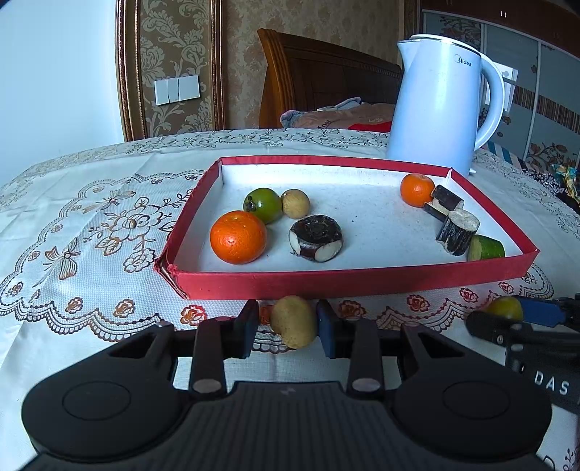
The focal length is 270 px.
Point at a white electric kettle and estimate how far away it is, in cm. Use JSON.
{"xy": [439, 109], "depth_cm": 31.7}
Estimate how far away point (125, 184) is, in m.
0.337
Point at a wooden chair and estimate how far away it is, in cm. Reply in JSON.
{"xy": [326, 80], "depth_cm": 127.2}
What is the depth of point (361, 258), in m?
0.220
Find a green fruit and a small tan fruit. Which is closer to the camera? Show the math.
Green fruit: pixel (264, 205), depth ≈ 23.9 cm
Small tan fruit: pixel (294, 321), depth ≈ 13.6 cm
Depths: 13.6 < 23.9
Answer: small tan fruit
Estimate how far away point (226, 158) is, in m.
0.306
